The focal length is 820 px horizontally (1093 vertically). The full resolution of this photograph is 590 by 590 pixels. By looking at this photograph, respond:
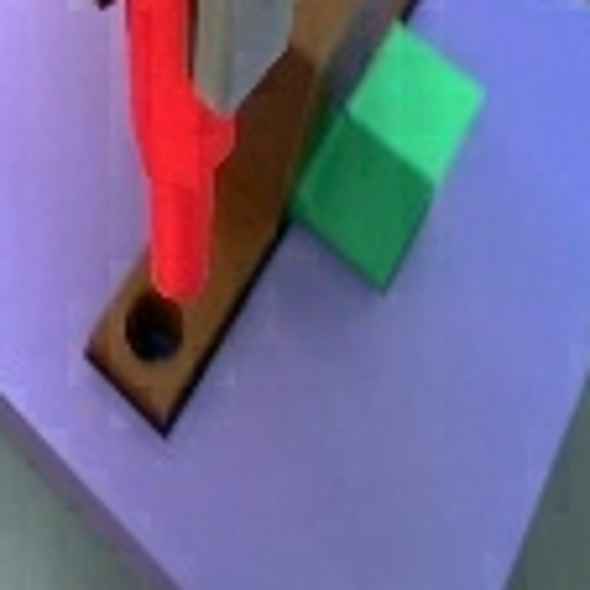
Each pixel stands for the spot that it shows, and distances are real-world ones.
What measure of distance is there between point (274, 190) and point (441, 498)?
87 mm

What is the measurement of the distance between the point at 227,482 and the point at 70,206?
87mm

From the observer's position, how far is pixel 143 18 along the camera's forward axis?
0.15 metres

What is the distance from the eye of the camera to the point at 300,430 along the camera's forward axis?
0.866ft

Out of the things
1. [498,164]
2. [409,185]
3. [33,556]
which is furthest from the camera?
[498,164]

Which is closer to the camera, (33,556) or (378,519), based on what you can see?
(378,519)

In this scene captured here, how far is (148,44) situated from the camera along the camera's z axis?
0.488 feet

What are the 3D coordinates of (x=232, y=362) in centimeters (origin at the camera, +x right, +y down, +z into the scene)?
(-2.1, 1.6, 26.6)

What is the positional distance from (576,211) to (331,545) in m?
0.13

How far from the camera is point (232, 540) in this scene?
9.83 inches

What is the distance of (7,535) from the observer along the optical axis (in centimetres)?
28.7

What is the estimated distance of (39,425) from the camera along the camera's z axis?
0.25 meters

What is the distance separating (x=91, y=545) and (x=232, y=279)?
9.3 centimetres

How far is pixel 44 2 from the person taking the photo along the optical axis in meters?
0.29

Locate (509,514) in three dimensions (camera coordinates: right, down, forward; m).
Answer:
(0.063, 0.049, 0.270)

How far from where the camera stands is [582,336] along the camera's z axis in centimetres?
29.3

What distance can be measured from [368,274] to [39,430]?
114 millimetres

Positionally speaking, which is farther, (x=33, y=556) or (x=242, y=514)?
(x=33, y=556)

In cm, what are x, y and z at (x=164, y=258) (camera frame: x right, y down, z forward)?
(-3.2, -0.7, 19.9)

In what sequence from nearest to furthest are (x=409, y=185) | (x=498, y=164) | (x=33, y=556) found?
1. (x=409, y=185)
2. (x=33, y=556)
3. (x=498, y=164)

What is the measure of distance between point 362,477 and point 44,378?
3.98 inches

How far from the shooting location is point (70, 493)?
0.894 feet

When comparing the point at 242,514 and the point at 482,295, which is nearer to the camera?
the point at 242,514
